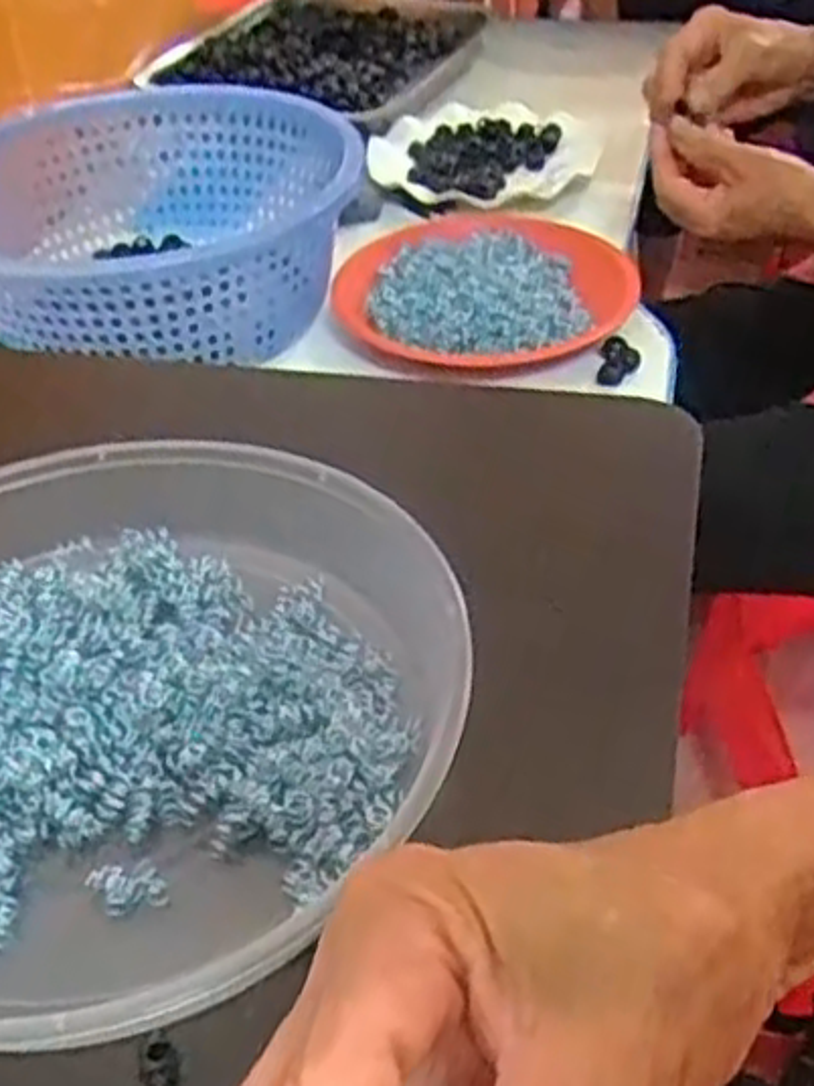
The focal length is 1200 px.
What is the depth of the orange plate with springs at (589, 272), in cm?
78.6
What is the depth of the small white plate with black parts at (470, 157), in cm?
98.2
